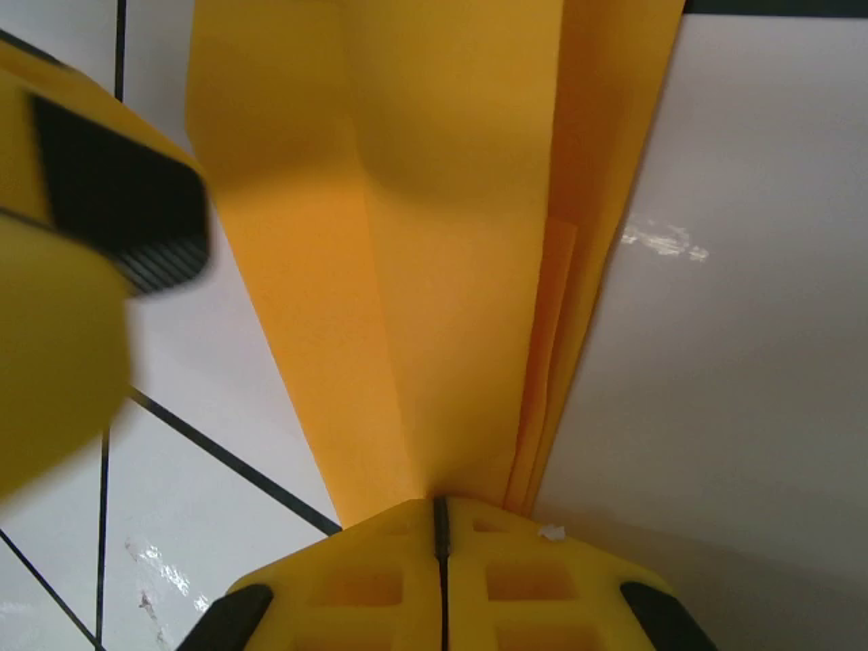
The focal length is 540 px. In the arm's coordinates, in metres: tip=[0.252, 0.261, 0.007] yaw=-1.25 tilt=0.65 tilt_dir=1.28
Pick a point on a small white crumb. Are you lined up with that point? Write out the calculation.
Small white crumb: pixel (549, 532)
Where the gripper would land, going straight down: (450, 525)
Error right in the picture ≈ 0.021 m
Error up in the picture ≈ 0.007 m
Picture right, in the arm's axes = (cos(yaw), sin(yaw)) = (cos(-1.25), sin(-1.25)) = (0.315, -0.949)
Picture up, in the arm's axes = (-sin(yaw), cos(yaw)) = (0.949, 0.315)
Move = error right · picture right + error up · picture up = 0.021 · (0.315, -0.949) + 0.007 · (0.949, 0.315) = (0.013, -0.018) m
Goal = tip + move = (0.252, 0.261) + (0.013, -0.018) = (0.265, 0.243) m
Length of the move = √(0.013² + (-0.018)²) = 0.022 m
Lined up (within 0.02 m)? 0.022 ≥ 0.02, so no
